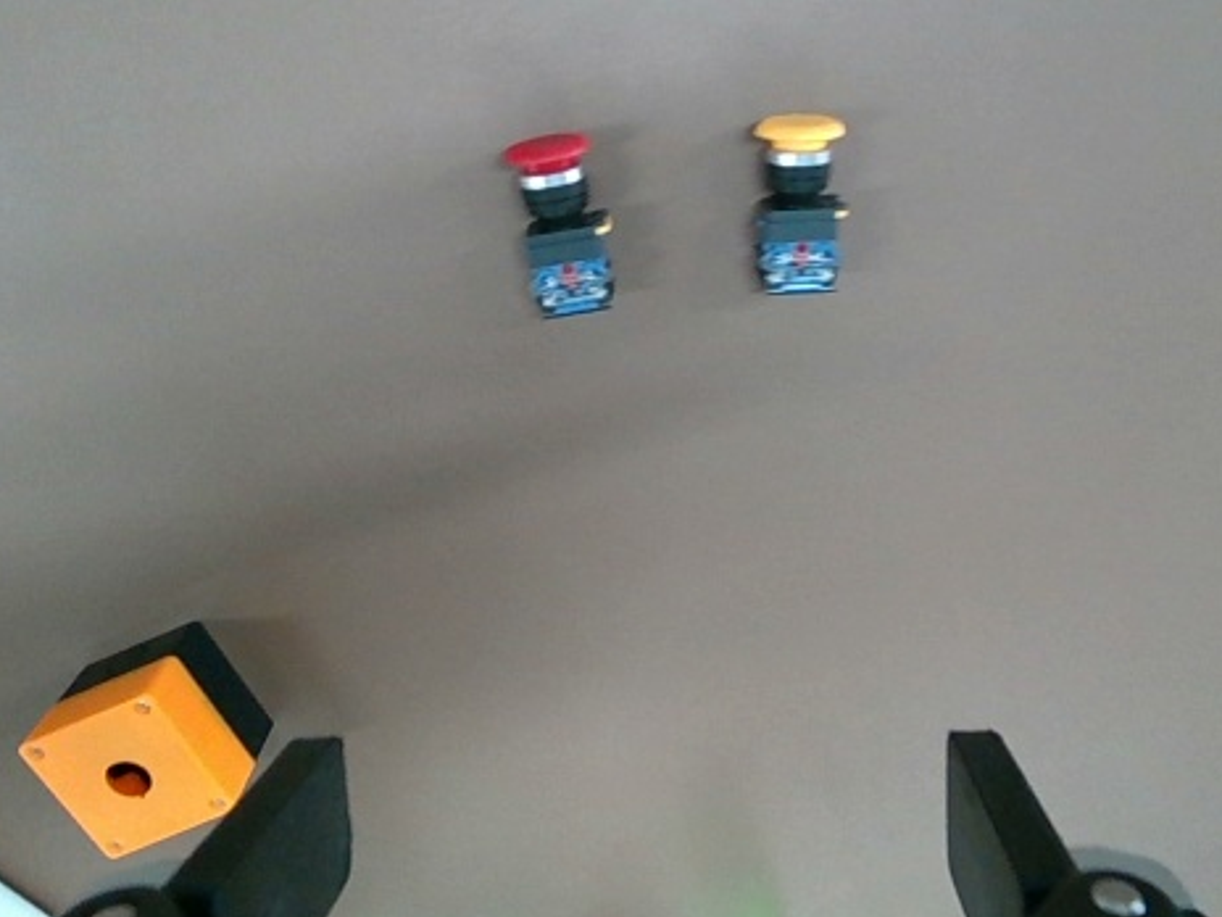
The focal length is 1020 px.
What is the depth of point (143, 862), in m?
0.582
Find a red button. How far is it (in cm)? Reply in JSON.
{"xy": [541, 154], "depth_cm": 44.5}
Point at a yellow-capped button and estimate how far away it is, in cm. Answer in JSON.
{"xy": [794, 133], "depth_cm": 44.6}
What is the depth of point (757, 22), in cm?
45.4
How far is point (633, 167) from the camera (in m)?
0.472
